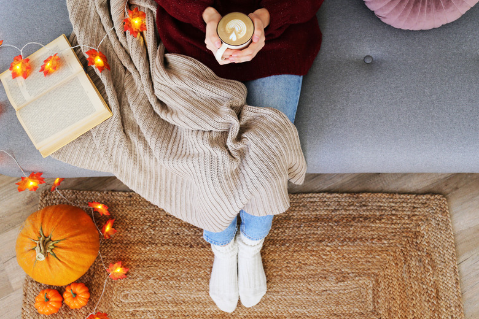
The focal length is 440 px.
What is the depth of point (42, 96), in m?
1.15
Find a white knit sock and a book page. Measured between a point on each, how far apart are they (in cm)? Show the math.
White knit sock: pixel (250, 271), depth ≈ 136.8 cm
Book page: pixel (60, 109), depth ≈ 113.4 cm
Offset in the image plane ≈ 69.3 cm
Depth offset = 136.8 − 113.4 = 23.4 cm
Straight-line distance = √(offset in the image plane² + depth offset²) = √(69.3² + 23.4²) = 73.1 cm
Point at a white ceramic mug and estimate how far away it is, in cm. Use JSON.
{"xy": [234, 32], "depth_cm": 93.1}
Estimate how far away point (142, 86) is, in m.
1.14
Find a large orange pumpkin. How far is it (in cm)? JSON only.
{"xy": [57, 245], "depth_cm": 128.1}
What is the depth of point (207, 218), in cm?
113.1
